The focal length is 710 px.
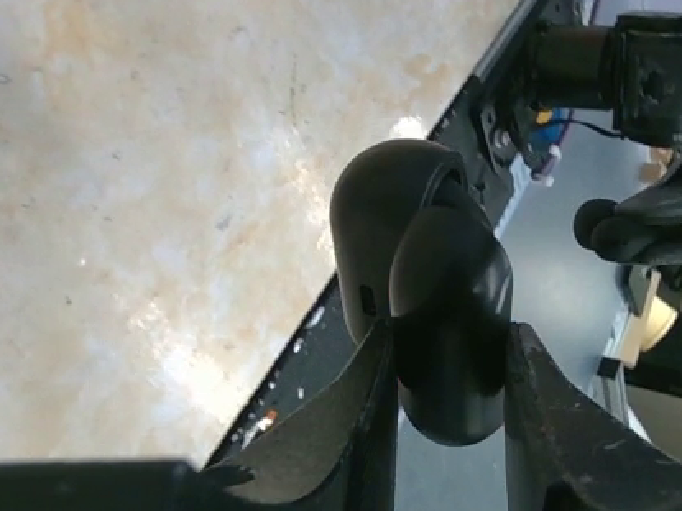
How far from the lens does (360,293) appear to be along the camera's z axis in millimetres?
148

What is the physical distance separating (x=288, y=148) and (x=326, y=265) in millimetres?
69

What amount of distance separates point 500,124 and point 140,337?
30.7 cm

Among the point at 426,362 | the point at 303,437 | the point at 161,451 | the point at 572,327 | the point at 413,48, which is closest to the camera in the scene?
the point at 303,437

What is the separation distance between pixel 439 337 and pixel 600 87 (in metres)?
0.417

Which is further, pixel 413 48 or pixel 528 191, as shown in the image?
pixel 528 191

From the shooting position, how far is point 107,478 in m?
0.036

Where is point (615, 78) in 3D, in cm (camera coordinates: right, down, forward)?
(19.1, -12.4, 47.1)

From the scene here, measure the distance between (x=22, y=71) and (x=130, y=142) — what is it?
44 mm

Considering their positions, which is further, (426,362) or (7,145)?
(7,145)

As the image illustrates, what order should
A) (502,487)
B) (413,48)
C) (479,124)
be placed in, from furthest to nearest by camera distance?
1. (502,487)
2. (479,124)
3. (413,48)

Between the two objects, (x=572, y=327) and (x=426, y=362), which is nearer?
(x=426, y=362)

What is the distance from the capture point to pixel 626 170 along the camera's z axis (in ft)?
2.713

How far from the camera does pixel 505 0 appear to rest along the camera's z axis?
1.604ft

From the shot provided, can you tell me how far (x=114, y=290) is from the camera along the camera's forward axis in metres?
0.272

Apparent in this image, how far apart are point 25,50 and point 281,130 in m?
0.120

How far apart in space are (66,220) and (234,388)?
0.117 metres

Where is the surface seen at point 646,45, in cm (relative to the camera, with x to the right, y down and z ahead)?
(19.8, -13.7, 43.6)

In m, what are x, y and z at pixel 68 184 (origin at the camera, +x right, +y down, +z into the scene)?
(-0.088, -0.023, 0.250)

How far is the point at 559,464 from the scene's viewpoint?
0.078 m

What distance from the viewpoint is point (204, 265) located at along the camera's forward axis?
1.001 feet

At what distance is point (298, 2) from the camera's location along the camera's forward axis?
322 millimetres

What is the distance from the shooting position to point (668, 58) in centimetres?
43.1
